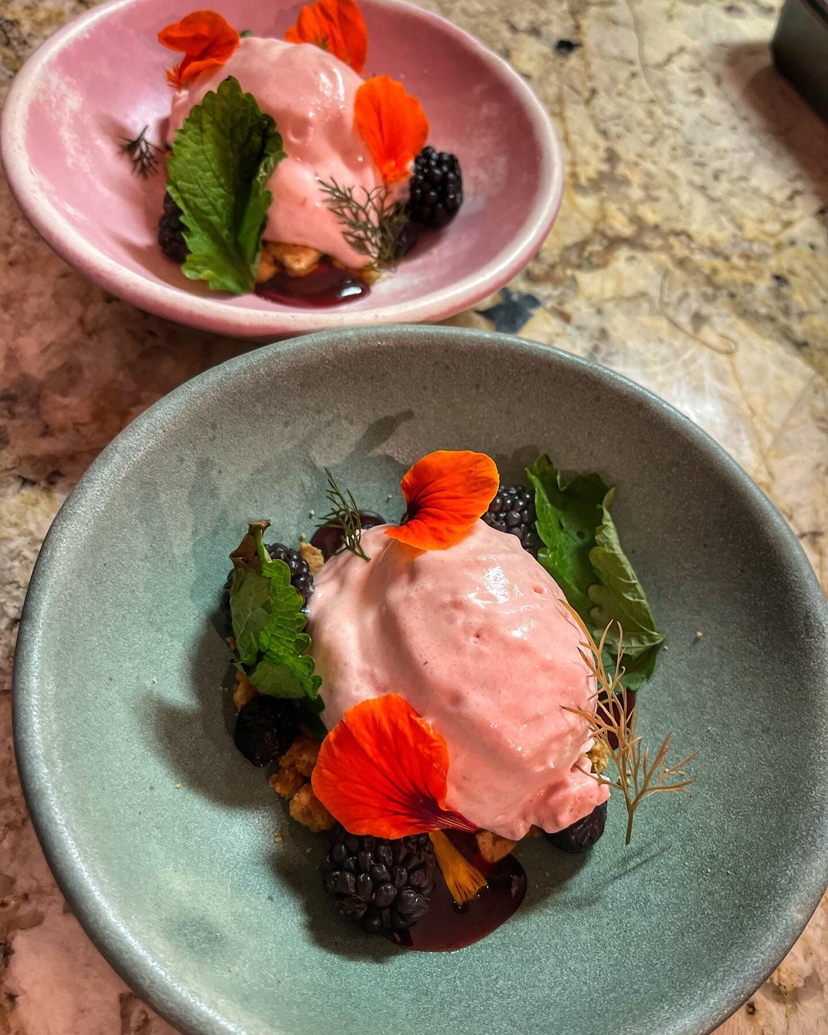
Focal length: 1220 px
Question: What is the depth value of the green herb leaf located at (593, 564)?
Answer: About 26.5 cm.

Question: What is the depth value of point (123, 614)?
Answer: About 23.3 cm.

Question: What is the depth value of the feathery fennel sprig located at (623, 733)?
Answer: About 22.3 cm.

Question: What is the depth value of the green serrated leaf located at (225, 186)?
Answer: About 29.7 cm.

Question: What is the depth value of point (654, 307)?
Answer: About 34.8 cm.

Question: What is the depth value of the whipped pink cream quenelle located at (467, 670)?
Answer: About 22.9 cm.

